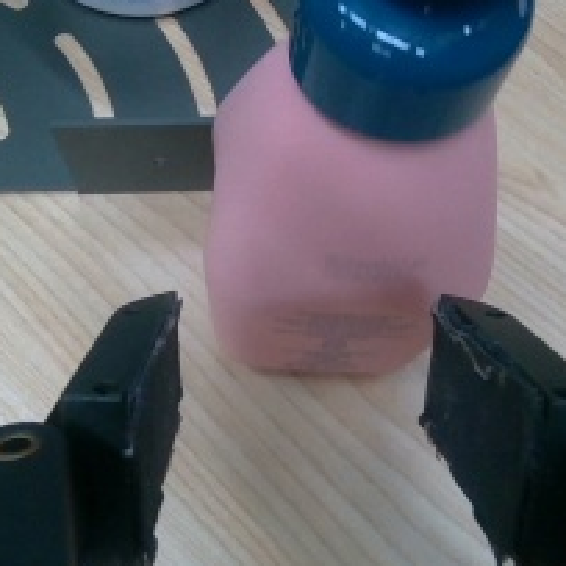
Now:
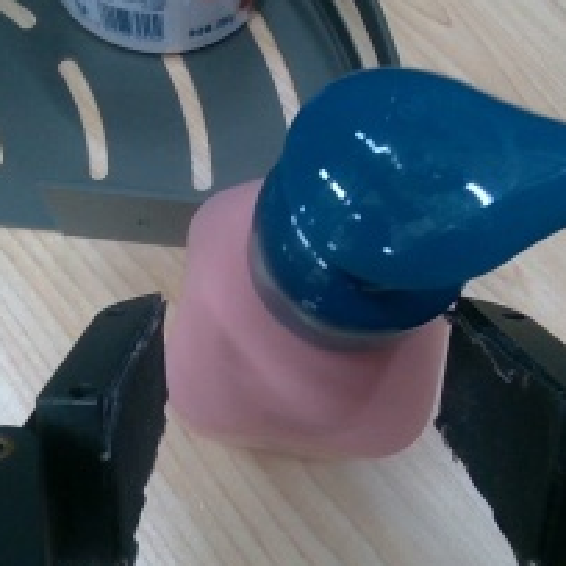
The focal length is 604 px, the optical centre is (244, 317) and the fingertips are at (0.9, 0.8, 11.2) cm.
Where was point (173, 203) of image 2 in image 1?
[189, 130]
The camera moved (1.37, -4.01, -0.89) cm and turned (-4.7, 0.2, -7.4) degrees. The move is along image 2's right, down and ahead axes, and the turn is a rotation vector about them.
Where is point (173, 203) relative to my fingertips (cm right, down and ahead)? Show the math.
In image 1: (189, 130)
Lens distortion: small
Without the rotation = (189, 130) rotated by (4.7, -0.2, 7.4) degrees = (214, 68)
Shift in y = 68 - 203 = -135 px
Pixels from centre = 68 - 317 = -249 px
Depth = (focal length · move down - pixels from centre · move ahead) / shift = (604 · (-4.01) - (-249) · (-0.89)) / (-135) = (-2422.04 - 221.61) / (-135) = -2643.65 / (-135) = 19.6 cm
Right of the camera = (x - centre x) · depth / focal length = (173 - 244) · 19.6 / 604 = -2.3 cm
Down from the camera = (y - centre y) · depth / focal length = (203 - 317) · 19.6 / 604 = -3.7 cm
Offset = (right, down, depth) - fingertips = (-2.3, -3.7, 19.6) - (0.9, 0.8, 11.2) = (-3.2, -4.5, 8.4) cm
If I closed now, would that point be between the fingertips? no
